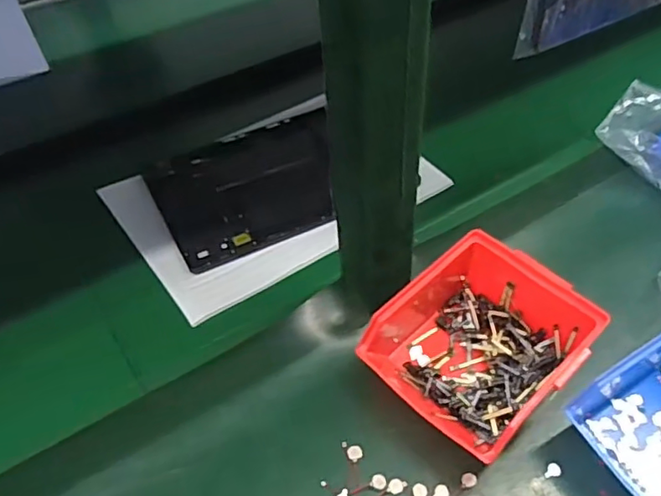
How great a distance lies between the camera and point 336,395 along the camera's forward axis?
0.42 meters

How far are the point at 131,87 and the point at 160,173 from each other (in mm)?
411

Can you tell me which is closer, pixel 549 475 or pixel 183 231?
pixel 549 475

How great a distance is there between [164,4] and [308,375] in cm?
68.5

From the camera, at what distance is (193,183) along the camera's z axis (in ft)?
1.91

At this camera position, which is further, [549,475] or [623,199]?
[623,199]

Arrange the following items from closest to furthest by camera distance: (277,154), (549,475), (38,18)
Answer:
1. (549,475)
2. (277,154)
3. (38,18)

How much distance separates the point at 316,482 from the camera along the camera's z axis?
0.38 metres

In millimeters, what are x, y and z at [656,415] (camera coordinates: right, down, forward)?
(236, 121, 394)

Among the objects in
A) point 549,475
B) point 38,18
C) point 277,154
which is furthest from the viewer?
point 38,18

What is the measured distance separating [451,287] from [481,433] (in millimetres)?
126

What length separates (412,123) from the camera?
13.63 inches

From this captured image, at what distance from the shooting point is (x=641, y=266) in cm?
50.2

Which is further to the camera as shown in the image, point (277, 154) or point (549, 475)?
point (277, 154)

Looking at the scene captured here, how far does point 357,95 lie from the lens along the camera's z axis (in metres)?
0.32

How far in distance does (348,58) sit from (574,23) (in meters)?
0.22

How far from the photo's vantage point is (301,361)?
44.0 cm

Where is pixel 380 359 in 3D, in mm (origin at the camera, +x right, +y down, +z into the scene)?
(39, 84, 432)

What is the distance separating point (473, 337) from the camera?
43.5 cm

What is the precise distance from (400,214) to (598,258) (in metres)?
0.23

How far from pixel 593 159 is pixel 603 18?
14.8 cm

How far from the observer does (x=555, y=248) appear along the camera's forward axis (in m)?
0.52

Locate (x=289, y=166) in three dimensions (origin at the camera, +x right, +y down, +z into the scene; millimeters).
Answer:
(-39, -79, 598)
